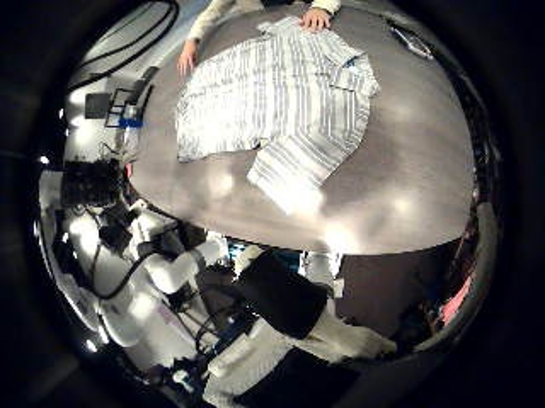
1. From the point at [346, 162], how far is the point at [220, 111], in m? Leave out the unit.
0.398
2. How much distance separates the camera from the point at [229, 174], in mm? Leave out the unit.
384
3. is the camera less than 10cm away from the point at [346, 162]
no
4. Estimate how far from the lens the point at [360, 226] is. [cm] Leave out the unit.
27.0
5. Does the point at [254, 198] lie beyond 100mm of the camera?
yes
